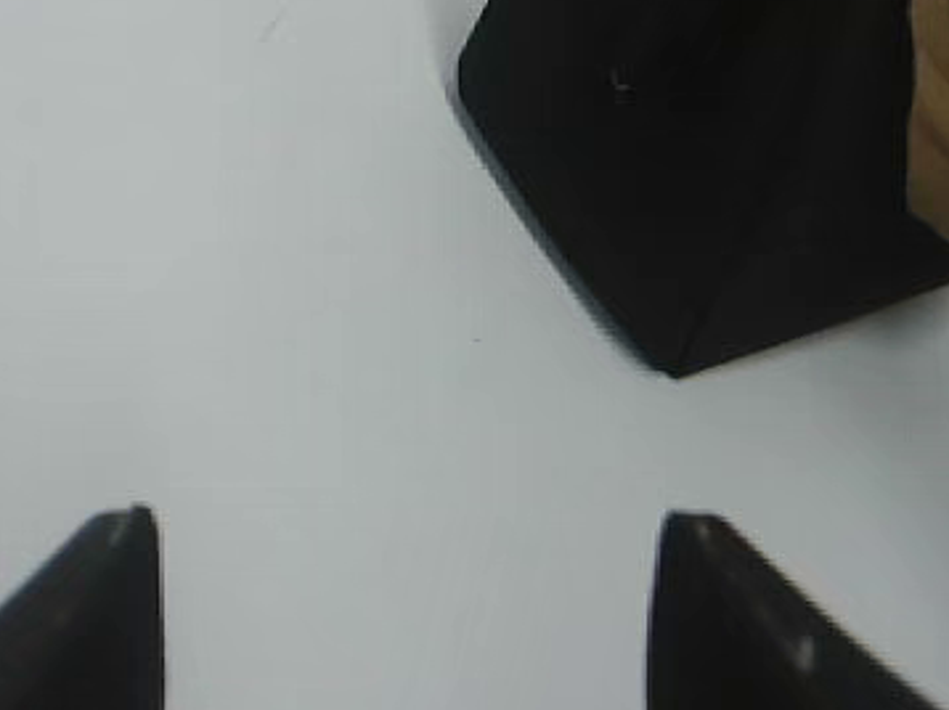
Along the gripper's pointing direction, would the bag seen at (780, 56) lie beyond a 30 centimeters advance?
no
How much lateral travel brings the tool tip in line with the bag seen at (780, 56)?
100 millimeters right
